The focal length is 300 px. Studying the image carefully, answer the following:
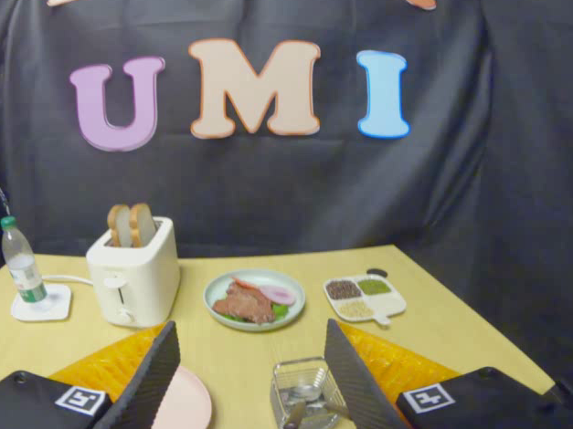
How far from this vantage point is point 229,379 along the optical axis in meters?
0.380

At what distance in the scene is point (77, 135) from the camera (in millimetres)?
697

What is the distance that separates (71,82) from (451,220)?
1.336 meters

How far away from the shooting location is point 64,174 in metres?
0.723

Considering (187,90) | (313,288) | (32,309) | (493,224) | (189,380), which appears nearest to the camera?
(189,380)

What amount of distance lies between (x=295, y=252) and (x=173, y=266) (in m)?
0.439

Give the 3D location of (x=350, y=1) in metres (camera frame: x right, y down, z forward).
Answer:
(0.225, -0.770, 0.697)

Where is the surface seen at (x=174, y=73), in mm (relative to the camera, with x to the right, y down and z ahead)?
(-304, -452, 703)

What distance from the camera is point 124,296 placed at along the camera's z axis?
1.368ft

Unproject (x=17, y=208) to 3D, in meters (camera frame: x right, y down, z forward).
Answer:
(-0.894, -0.019, 0.702)

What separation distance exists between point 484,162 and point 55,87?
1429 millimetres

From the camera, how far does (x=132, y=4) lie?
59.6 centimetres

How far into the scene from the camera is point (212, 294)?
1.871 feet

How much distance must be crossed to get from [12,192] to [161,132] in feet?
1.931

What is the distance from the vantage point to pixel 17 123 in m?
0.626

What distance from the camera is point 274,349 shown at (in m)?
0.457

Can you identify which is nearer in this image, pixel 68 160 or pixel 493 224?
pixel 68 160

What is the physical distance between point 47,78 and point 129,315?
859mm

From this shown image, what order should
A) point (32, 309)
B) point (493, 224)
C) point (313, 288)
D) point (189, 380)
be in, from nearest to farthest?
point (189, 380) → point (32, 309) → point (313, 288) → point (493, 224)

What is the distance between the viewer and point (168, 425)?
0.873 feet

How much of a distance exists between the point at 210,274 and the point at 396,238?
0.600m

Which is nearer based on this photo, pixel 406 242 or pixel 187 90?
pixel 187 90

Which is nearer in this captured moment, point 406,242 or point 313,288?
point 313,288
